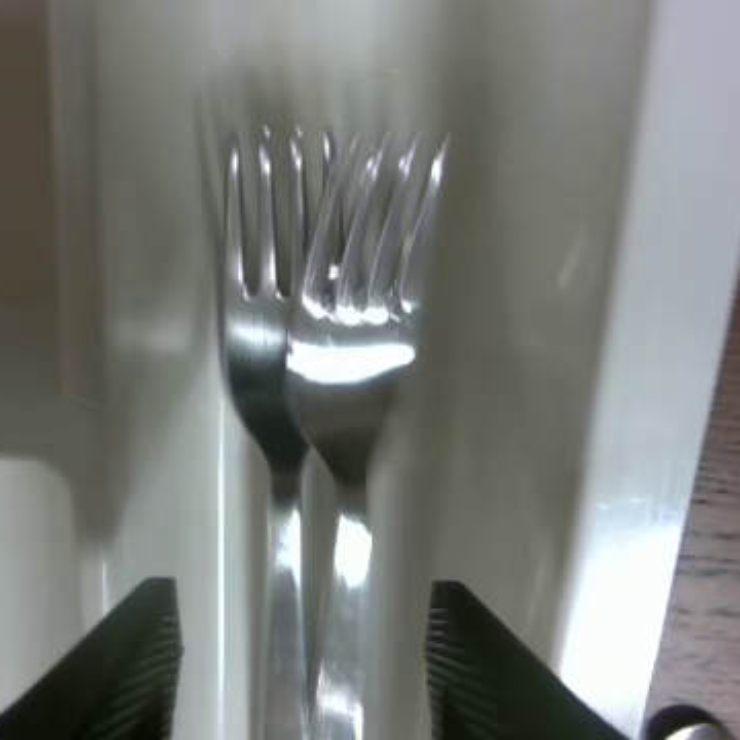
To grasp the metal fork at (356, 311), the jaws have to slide right.
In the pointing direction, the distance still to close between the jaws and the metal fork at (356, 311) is 62 mm.
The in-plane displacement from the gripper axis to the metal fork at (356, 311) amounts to 13 mm right and 23 mm up.
